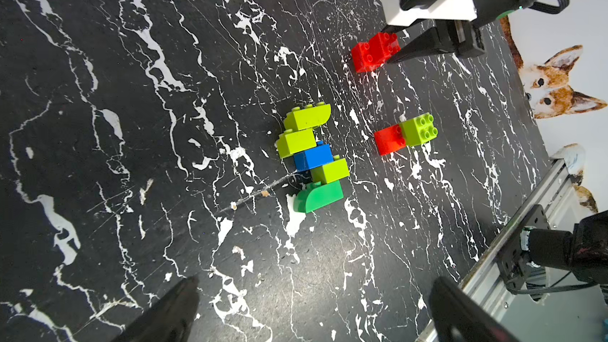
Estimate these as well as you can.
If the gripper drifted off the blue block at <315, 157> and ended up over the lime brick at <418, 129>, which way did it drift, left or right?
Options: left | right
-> right
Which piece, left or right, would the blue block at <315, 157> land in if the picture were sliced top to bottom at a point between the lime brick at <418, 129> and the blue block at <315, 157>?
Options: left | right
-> left
